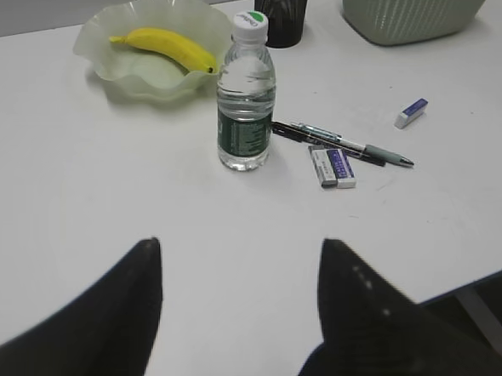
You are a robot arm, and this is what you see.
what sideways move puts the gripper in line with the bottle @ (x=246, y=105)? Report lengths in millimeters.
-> right: 11 millimetres
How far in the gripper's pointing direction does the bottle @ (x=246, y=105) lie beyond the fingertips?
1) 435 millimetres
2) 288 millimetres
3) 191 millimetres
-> 2
